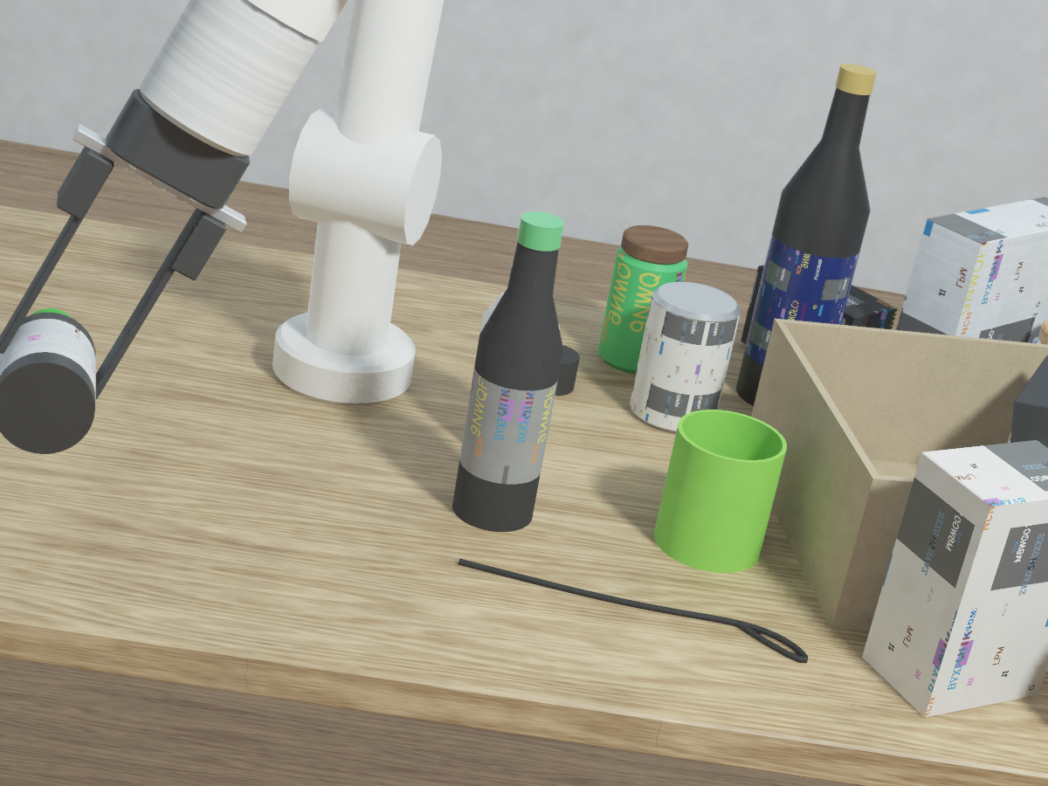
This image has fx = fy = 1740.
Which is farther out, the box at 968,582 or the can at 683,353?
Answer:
The can
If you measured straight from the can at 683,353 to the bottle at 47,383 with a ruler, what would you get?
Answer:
Around 0.67 m
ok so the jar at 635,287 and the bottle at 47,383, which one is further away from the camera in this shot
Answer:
The jar
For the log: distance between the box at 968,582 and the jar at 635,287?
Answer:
Around 0.50 m
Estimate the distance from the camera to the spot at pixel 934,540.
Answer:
Around 1.11 m
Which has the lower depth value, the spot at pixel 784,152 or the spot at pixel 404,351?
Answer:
The spot at pixel 404,351
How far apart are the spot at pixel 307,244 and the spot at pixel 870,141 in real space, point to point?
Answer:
Around 1.13 m
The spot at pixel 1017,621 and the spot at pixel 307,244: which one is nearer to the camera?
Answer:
The spot at pixel 1017,621
